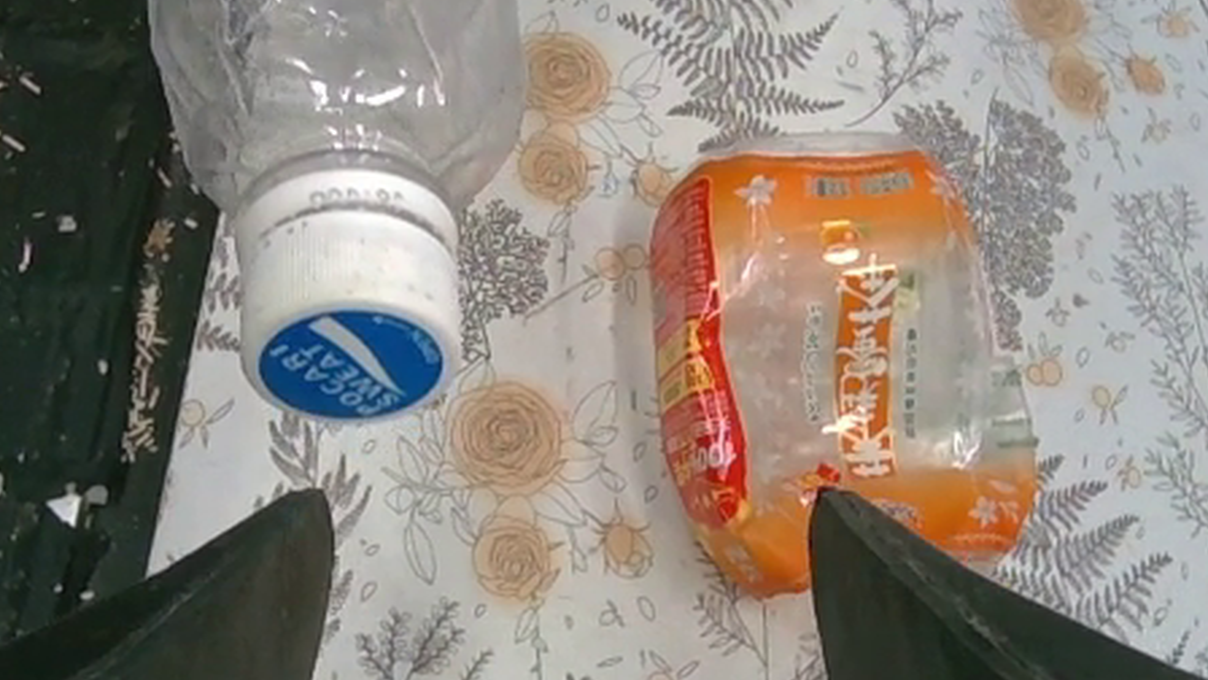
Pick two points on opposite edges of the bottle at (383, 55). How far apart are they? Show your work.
Actual size ~ 5.7 cm
Edge pixels: (166, 88), (516, 36)
Size in the image = sqrt((516 - 166)**2 + (88 - 36)**2) = 354 px
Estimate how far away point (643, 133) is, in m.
0.414
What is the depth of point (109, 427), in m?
0.346
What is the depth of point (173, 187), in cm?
38.1
